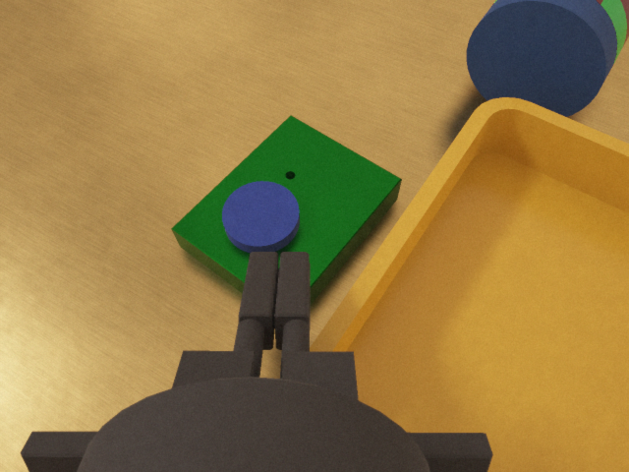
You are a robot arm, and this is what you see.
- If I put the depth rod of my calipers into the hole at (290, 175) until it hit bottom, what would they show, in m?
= 0.003
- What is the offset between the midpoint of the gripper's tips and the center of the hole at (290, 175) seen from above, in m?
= 0.056
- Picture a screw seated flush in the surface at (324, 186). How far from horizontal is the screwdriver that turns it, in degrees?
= 90
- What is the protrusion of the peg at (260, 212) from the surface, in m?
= 0.007
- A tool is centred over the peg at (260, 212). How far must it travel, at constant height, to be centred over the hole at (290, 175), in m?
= 0.026
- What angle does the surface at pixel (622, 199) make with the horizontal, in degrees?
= 90
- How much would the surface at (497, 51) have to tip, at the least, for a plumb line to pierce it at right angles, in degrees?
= 90
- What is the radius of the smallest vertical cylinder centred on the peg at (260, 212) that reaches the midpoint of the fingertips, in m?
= 0.035
